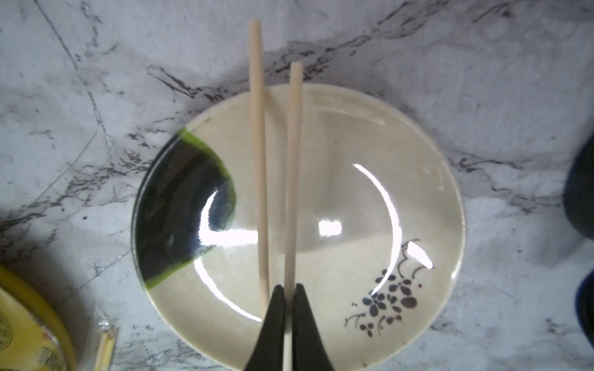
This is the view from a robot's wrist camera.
Is the cream flower-printed plate at x=354, y=128 to the gripper's left or to its right?
A. right
B. left
A. right
How far forward of the tool tip is the cream flower-printed plate at x=354, y=128, along the tool axis?
A. 76 mm
B. 13 mm
C. 42 mm
D. 24 mm
D. 24 mm
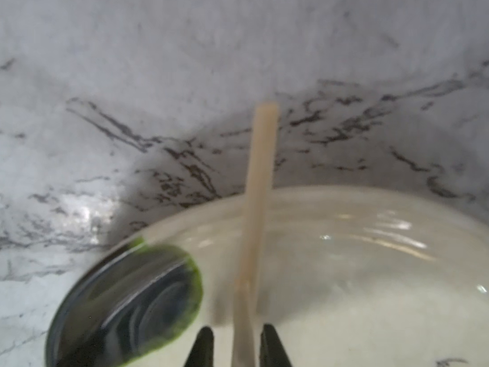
Is the cream plate at x=423, y=286 to the gripper's left or to its right?
A. right
B. left
A. right
